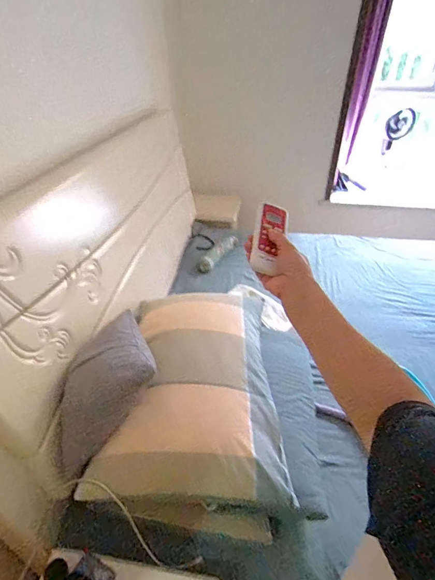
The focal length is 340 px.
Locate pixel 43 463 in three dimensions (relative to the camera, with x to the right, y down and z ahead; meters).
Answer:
(-0.364, 0.362, 0.701)

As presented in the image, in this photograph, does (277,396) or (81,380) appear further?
(277,396)

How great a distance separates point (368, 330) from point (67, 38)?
200.5cm

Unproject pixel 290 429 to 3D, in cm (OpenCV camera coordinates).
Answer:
(18.9, 35.9, 86.5)

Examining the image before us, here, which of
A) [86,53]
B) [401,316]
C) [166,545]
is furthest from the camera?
[86,53]

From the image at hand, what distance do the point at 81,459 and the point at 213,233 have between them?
1462 mm

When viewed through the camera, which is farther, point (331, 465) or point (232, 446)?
point (331, 465)

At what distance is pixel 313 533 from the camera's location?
802 mm

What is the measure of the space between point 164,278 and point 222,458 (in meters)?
1.141

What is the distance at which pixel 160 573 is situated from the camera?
2.303 ft

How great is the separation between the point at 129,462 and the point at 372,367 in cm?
58.4

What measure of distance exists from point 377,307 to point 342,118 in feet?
4.007

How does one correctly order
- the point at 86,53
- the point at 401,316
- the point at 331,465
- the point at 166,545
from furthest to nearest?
the point at 86,53 → the point at 401,316 → the point at 331,465 → the point at 166,545

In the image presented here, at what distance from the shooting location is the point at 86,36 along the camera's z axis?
5.437 ft

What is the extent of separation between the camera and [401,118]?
7.691 ft

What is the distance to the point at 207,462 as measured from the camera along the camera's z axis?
27.82 inches

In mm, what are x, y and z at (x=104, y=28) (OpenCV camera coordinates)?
(-558, -1288, 1654)

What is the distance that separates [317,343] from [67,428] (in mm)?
590

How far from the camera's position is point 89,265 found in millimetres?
942

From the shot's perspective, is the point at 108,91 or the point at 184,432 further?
the point at 108,91

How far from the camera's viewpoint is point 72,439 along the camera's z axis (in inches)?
28.90

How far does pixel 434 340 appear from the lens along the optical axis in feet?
4.626

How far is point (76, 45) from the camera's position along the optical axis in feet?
5.522
